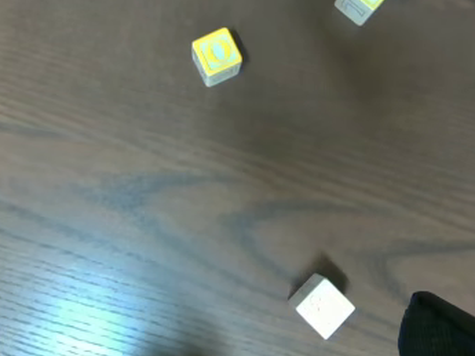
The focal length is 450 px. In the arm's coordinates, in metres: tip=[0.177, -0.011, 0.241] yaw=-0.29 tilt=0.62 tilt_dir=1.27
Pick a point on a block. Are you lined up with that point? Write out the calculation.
Block: pixel (318, 301)
Where the gripper would land if lowered straight down: (187, 253)
Offset right in the image ≈ 0.093 m
Offset up in the image ≈ -0.031 m
Image right, in the arm's axes = (cos(yaw), sin(yaw)) = (cos(-0.29), sin(-0.29)) = (0.958, -0.286)
Image up, in the arm's axes = (-sin(yaw), cos(yaw)) = (0.286, 0.958)
Move = offset right × image right + offset up × image up = 0.093 × (0.958, -0.286) + (-0.031) × (0.286, 0.958) = (0.080, -0.056) m
Goal = tip + move = (0.177, -0.011) + (0.080, -0.056) = (0.257, -0.067) m
Distance to move = √(0.080² + (-0.056)²) = 0.098 m
Lined up (within 0.02 m)? 0.098 ≥ 0.02, so no
